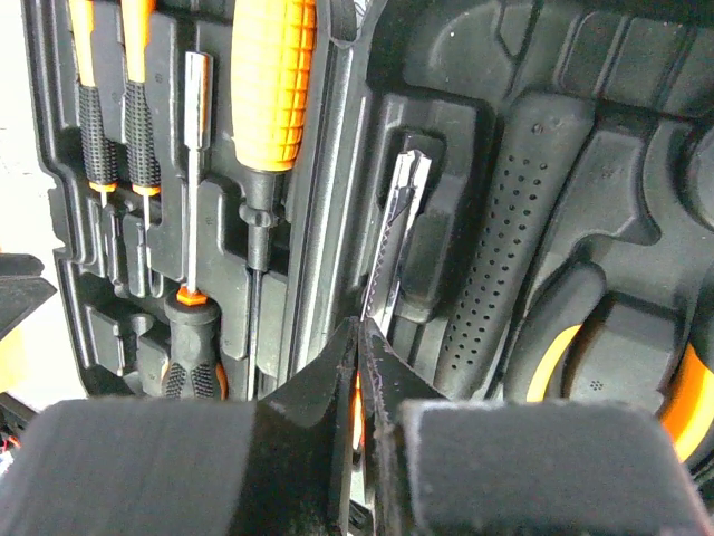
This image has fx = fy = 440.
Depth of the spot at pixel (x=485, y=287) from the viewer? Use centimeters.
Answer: 13.6
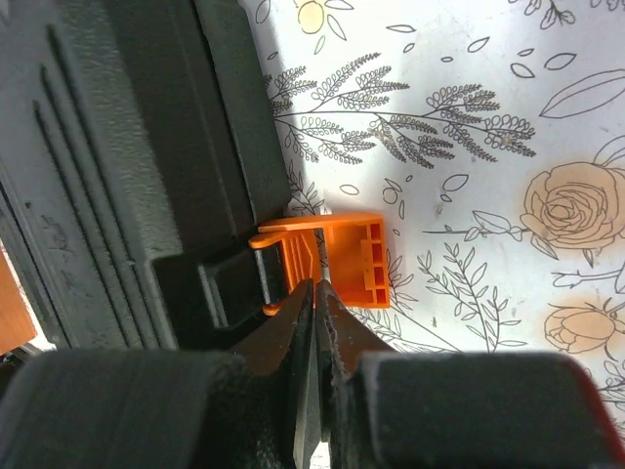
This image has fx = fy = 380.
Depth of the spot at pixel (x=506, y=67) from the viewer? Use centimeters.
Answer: 10.5
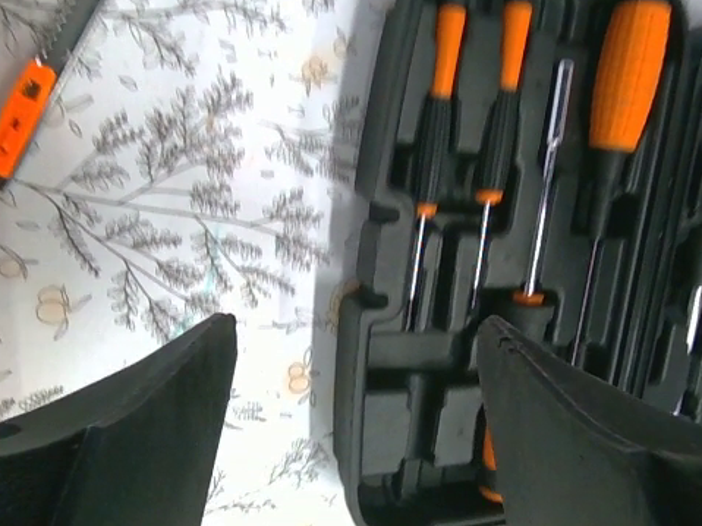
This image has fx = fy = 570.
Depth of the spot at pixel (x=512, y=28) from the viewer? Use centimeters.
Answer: 22.0
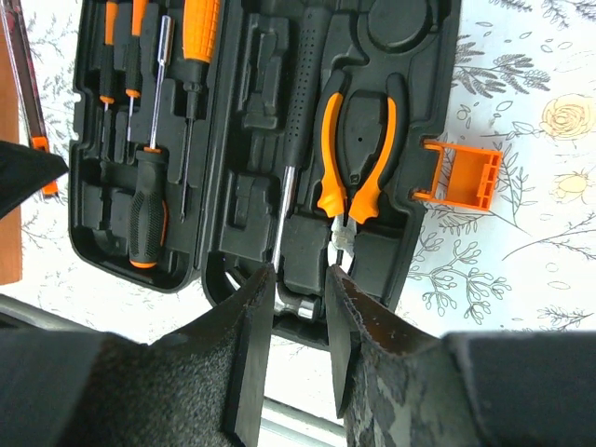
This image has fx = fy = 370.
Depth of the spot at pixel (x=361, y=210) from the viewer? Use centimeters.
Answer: 23.0
